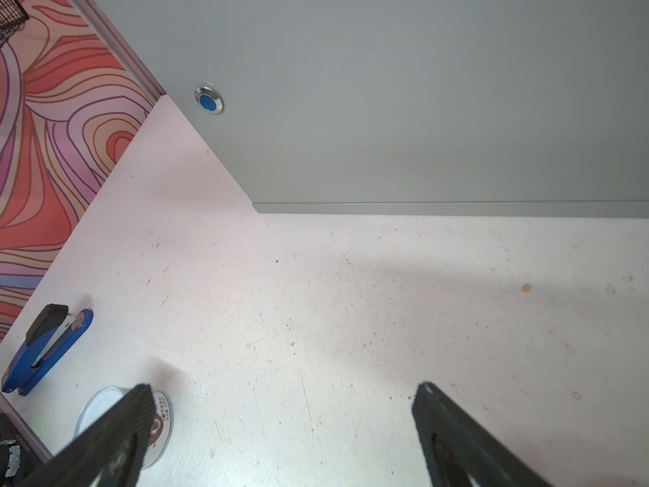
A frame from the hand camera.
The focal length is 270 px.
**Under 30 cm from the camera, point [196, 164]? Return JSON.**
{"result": false}

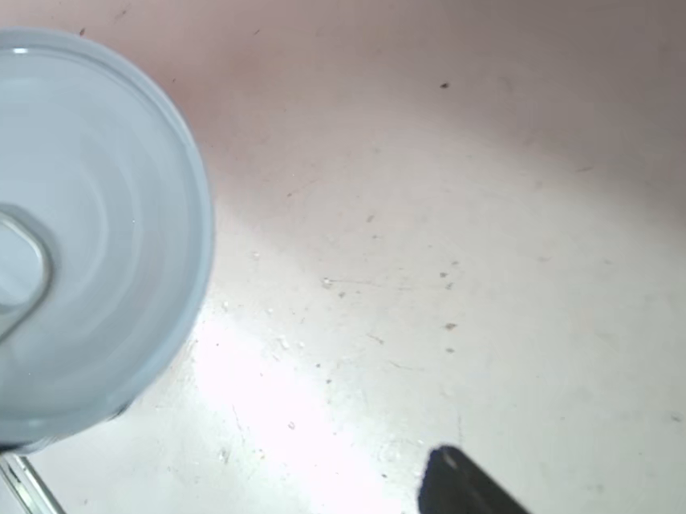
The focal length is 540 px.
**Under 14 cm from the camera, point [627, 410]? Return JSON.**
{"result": false}

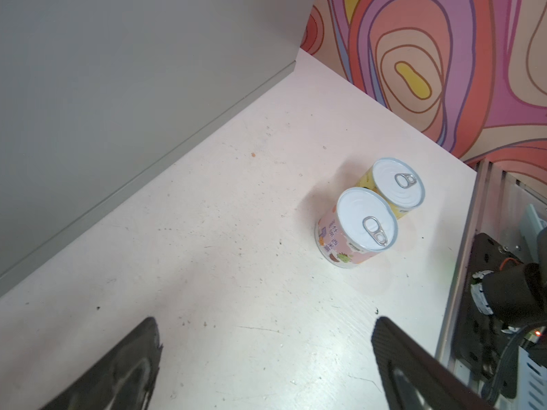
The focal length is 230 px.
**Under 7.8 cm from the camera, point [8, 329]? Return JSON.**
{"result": false}

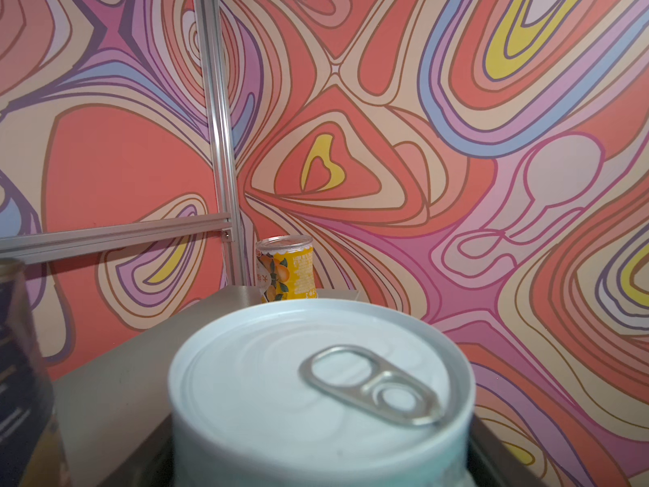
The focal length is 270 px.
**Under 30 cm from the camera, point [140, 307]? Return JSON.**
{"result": false}

